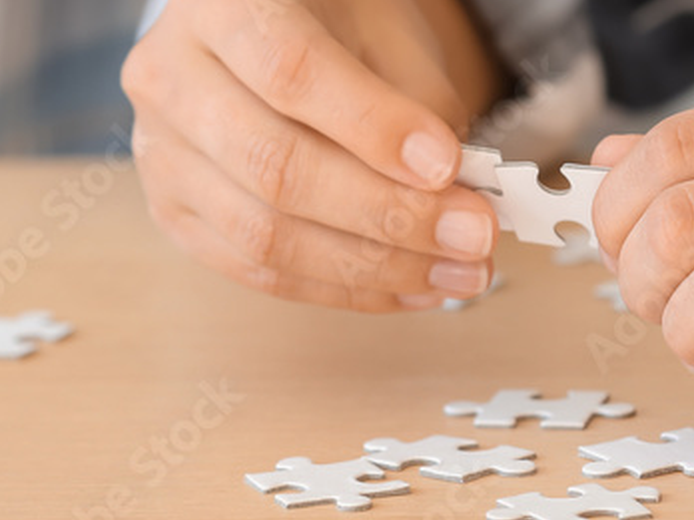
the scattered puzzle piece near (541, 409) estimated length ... 1.1 inches.
